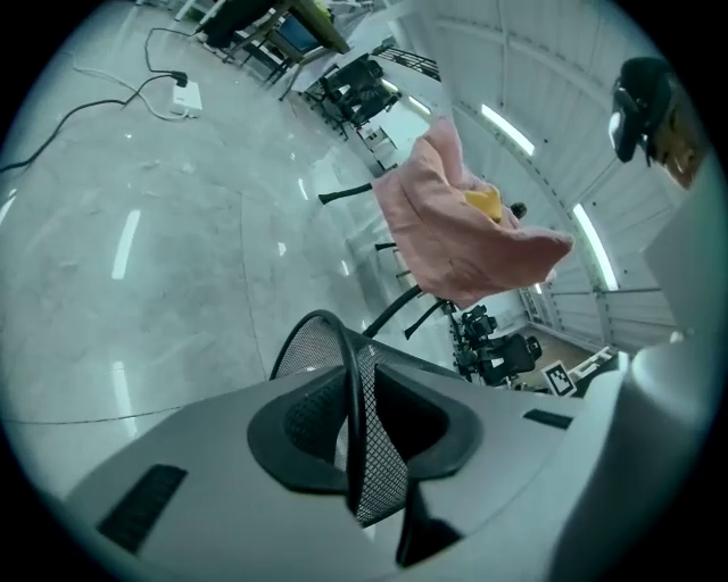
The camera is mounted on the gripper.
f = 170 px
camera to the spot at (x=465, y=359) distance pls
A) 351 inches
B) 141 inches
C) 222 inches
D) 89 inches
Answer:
D
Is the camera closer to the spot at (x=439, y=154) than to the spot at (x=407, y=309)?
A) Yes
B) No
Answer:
A
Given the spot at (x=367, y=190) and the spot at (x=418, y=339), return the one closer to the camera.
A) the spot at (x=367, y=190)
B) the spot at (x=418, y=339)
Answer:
A
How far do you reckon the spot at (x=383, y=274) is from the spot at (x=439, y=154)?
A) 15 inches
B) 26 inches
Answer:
B
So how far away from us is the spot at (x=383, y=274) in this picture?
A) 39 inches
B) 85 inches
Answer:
A
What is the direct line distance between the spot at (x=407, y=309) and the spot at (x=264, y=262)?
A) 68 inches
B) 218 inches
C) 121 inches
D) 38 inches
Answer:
D
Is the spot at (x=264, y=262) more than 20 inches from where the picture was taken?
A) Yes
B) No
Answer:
B
